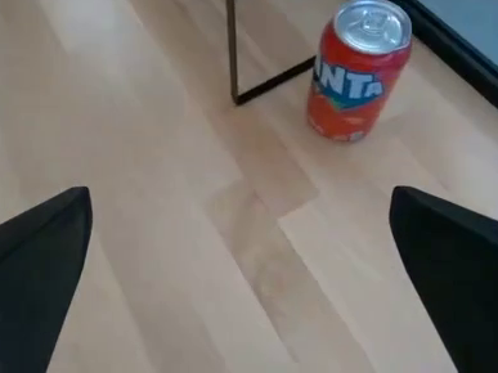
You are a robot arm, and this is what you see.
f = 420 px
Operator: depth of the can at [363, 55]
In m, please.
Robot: Close to 0.29 m.
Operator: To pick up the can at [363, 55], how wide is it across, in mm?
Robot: Something like 62 mm.
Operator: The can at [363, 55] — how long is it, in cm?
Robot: around 12 cm
